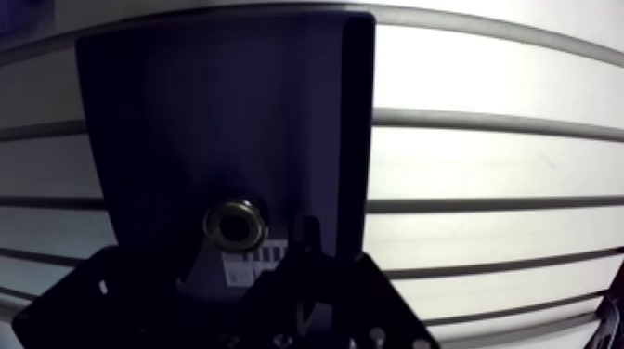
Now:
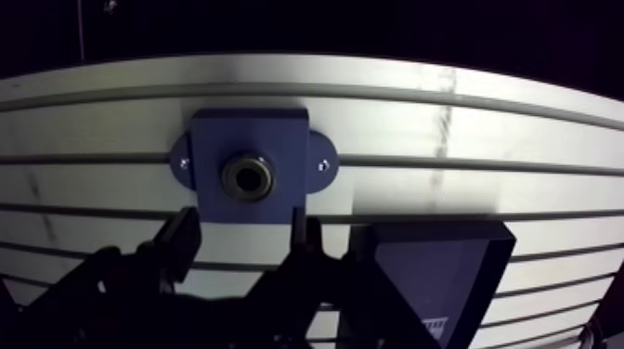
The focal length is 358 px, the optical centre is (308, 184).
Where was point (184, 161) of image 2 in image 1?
out of view
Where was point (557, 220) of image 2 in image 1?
[509, 42]
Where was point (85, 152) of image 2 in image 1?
out of view
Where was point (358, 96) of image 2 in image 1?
out of view
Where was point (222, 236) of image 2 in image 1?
out of view
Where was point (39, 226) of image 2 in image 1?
out of view
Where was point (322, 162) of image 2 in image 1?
out of view
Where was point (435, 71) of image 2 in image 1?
out of view
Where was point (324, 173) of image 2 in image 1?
out of view
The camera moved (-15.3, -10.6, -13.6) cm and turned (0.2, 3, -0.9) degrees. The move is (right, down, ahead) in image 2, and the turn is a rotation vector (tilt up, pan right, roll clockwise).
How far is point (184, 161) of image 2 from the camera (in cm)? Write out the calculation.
Match in image 1: out of view, so can't triangulate
Estimated depth ≈ 24.0 cm
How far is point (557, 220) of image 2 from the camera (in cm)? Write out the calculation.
Match in image 1: (509, 42)
Lens distortion: too large to triangulate
Estimated depth ≈ 29.0 cm
